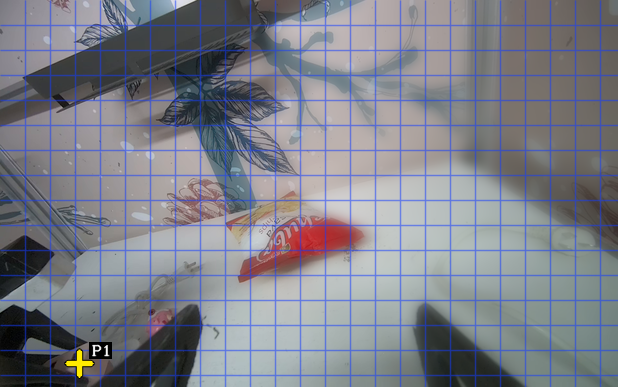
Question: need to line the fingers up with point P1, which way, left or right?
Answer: left

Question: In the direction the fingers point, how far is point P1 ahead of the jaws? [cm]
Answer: 5.7

